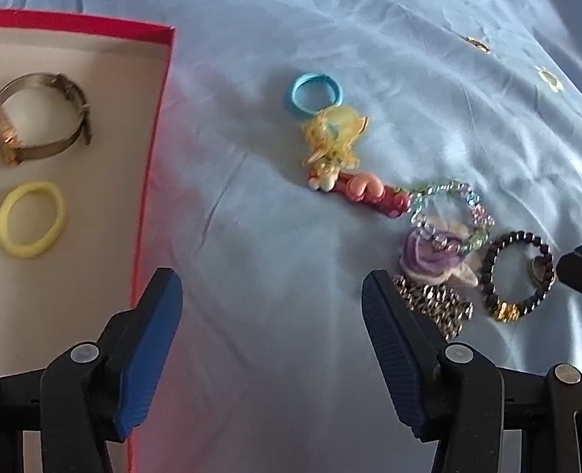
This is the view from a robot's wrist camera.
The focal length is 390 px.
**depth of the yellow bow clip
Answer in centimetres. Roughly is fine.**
Around 20 cm.

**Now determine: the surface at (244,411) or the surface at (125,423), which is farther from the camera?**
The surface at (244,411) is further away.

